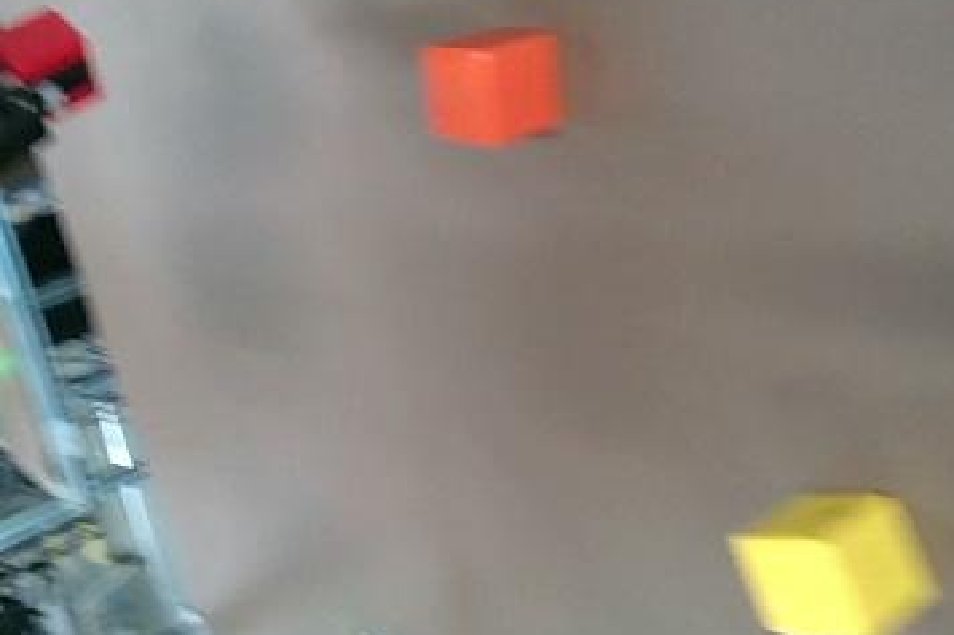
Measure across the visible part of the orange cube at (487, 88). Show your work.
Physical size ≈ 6.9 cm
Edges: (428, 95), (561, 80)
Size in pixels = √((561 − 428)² + (95 − 80)²) = 134 px
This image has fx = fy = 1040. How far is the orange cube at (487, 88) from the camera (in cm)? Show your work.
Depth = focal length × physical size ÷ size in pixels = 1040 × 6.9 ÷ 134 = 53.6 cm
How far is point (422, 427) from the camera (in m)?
0.78
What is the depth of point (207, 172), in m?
0.95
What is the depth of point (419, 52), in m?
0.62
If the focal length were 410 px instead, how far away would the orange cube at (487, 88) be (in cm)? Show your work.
Depth = focal length × physical size ÷ size in pixels = 410 × 6.9 ÷ 134 = 21.1 cm
